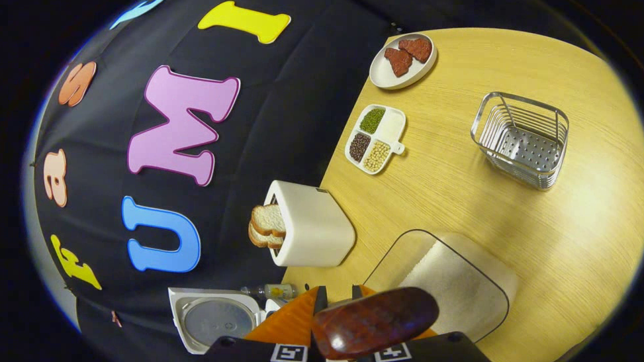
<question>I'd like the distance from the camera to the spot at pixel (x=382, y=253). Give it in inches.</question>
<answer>Roughly 14.7in.</answer>
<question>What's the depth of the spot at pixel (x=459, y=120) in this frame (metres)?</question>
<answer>Roughly 0.281m.</answer>
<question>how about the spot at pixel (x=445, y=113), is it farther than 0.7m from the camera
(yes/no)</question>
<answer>No.</answer>
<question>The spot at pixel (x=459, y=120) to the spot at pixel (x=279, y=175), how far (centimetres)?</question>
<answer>Roughly 54.6cm.</answer>
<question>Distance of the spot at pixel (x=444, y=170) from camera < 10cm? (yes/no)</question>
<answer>No.</answer>
